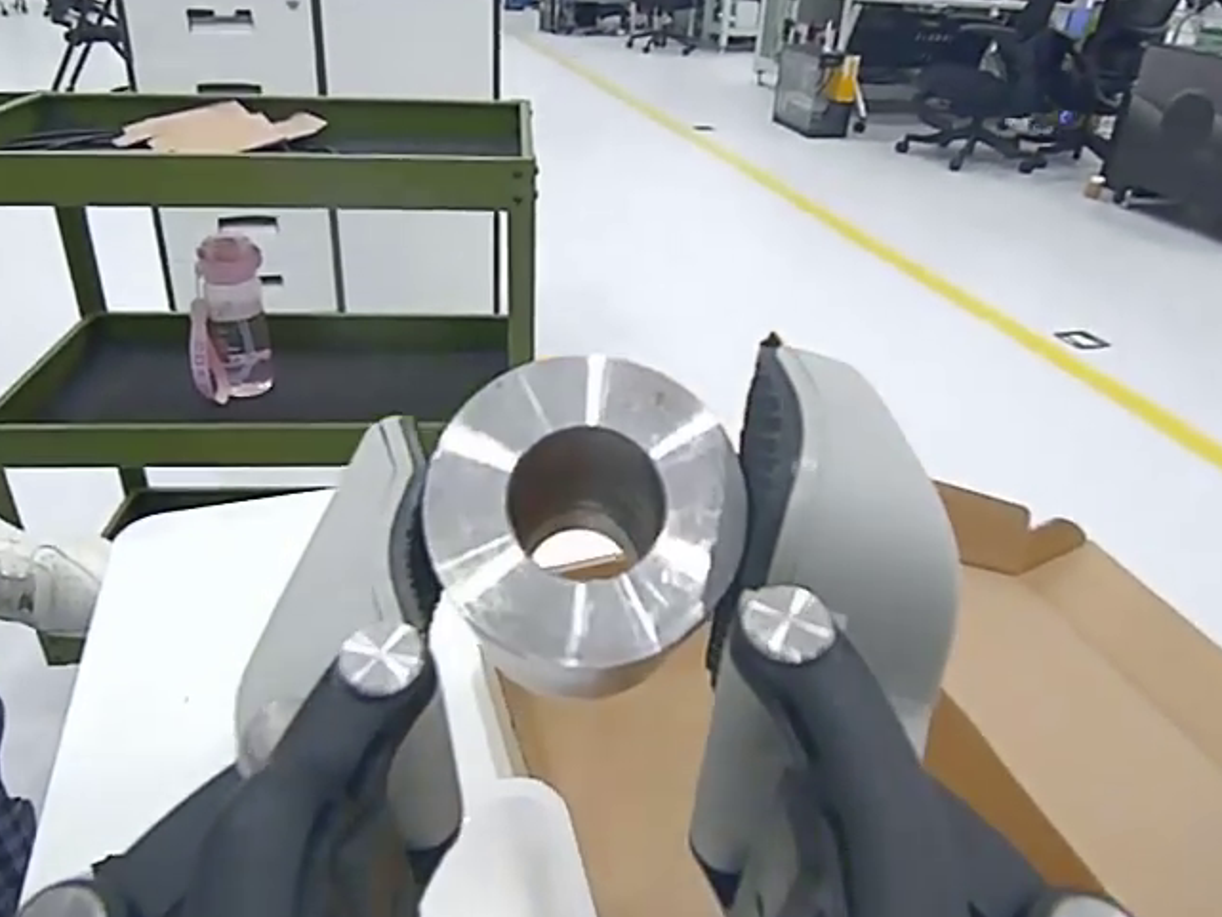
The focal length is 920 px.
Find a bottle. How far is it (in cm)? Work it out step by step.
Position in the image: (227, 317)
Edge pixels: (220, 233), (235, 398)
Size in pixels = √((235 − 220)² + (398 − 233)²) = 166 px
Actual size ≈ 21.5 cm
Depth = focal length × actual size ÷ size in pixels = 920 × 21.5 ÷ 166 = 119.2 cm
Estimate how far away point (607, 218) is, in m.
3.173
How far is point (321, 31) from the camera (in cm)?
173.0
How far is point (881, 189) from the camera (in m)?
3.617
